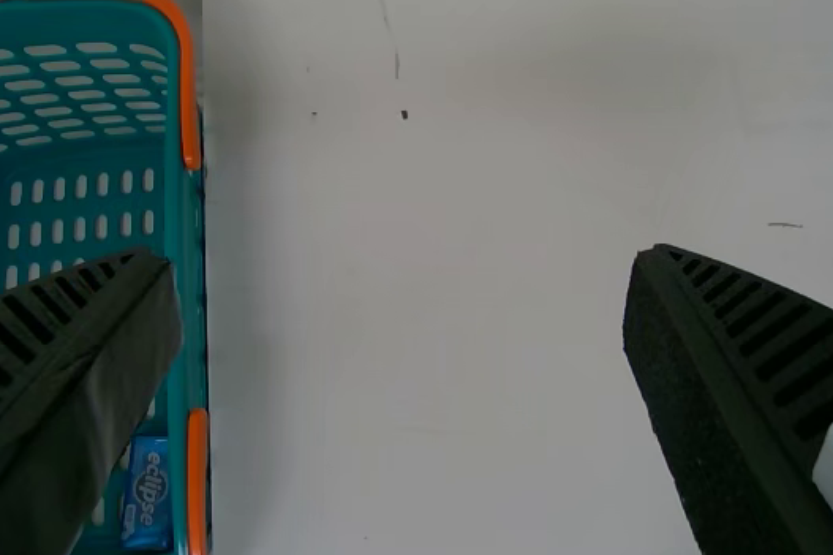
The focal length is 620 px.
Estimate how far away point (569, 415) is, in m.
0.358
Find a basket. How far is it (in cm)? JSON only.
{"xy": [71, 124], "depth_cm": 48.8}
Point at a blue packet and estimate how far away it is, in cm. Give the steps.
Position in the image: (146, 498)
Edge pixels: (147, 437), (147, 549)
Span in pixels = 549 - 437 = 112 px
Real span ≈ 7.6 cm
Distance from the camera = focal length × real span / span in pixels = 620 × 7.6 / 112 = 42.1 cm
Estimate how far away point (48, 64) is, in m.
0.416
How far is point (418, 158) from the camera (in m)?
0.395
